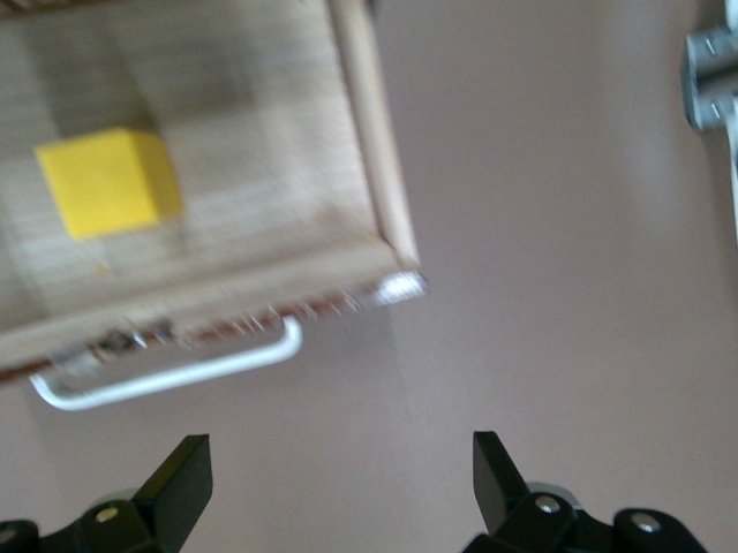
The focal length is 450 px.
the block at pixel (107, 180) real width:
68 millimeters
